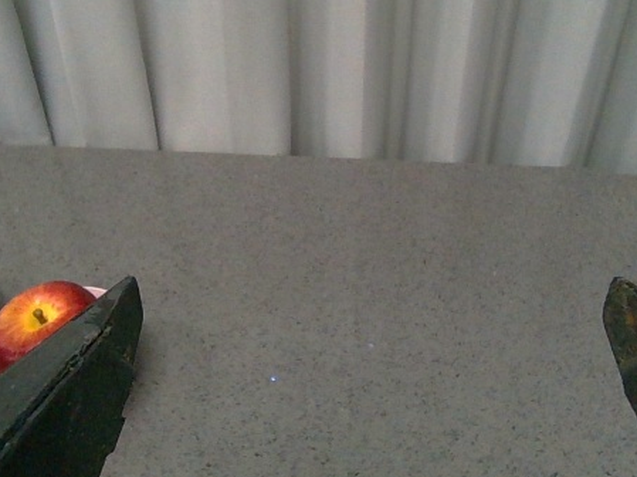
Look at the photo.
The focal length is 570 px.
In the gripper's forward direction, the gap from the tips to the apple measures 20.0 cm.
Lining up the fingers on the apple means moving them 18.7 cm left and 19.9 cm down.
